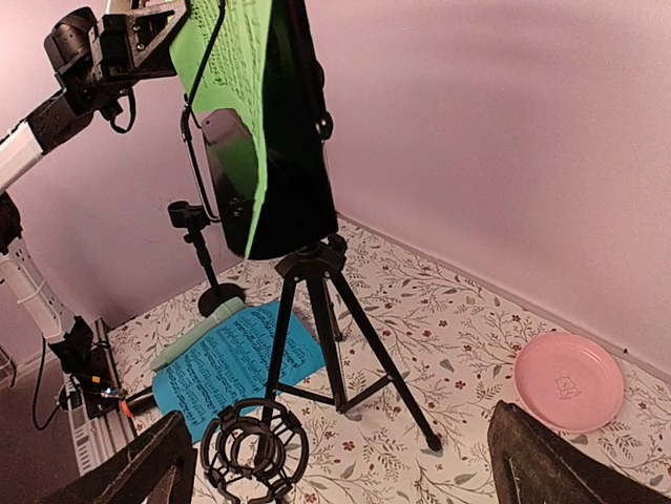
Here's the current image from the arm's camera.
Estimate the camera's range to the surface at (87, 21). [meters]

0.278 m

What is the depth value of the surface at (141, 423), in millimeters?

514 mm

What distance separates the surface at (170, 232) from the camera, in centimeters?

82.9 cm

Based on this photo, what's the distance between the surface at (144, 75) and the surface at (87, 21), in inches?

4.9 in

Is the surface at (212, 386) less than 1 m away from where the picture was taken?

yes

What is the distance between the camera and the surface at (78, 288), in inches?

28.0 in

